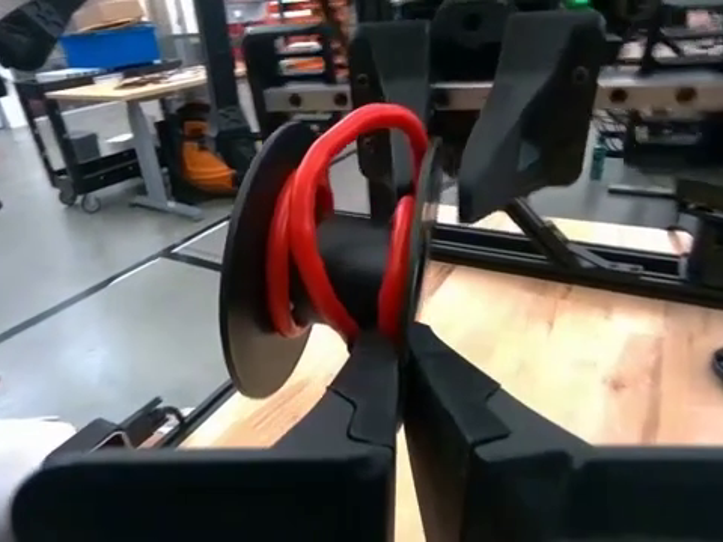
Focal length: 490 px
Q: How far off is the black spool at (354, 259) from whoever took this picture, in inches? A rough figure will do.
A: 5 in.
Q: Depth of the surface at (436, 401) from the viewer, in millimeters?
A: 72 mm.
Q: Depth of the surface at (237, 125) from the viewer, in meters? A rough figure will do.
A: 0.67 m.
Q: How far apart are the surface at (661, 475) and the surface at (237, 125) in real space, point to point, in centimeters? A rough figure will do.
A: 69 cm.
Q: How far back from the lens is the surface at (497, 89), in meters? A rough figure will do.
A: 0.15 m.
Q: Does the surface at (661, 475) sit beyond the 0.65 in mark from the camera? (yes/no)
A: Yes.
